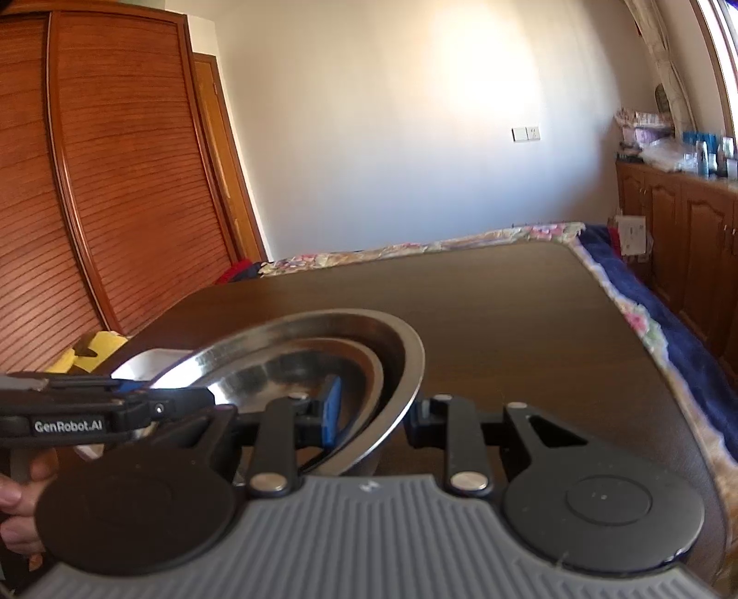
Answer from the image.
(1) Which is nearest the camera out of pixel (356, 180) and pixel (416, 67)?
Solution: pixel (416, 67)
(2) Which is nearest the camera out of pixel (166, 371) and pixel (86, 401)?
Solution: pixel (86, 401)
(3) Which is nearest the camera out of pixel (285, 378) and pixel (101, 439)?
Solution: pixel (101, 439)
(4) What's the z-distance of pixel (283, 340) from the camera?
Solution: 20.3cm
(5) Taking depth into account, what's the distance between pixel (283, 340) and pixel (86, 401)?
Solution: 12.3cm
